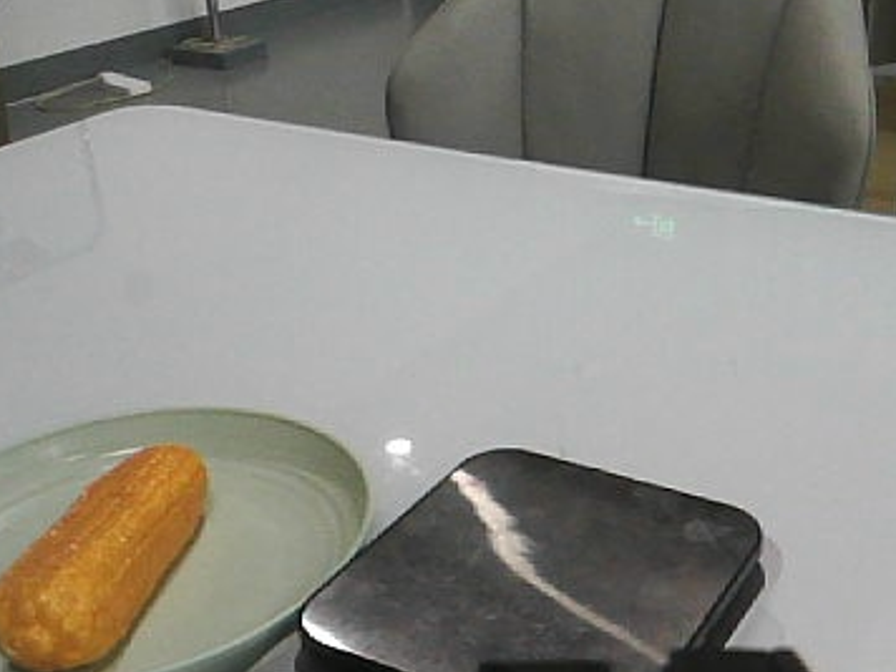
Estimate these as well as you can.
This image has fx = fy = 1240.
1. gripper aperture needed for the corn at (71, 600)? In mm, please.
49 millimeters
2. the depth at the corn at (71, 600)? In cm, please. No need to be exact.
45 centimeters
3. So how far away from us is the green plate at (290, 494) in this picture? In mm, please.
567 millimeters
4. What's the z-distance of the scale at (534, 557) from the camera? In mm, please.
475 millimeters
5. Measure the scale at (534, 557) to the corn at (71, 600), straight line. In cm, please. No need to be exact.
17 centimeters
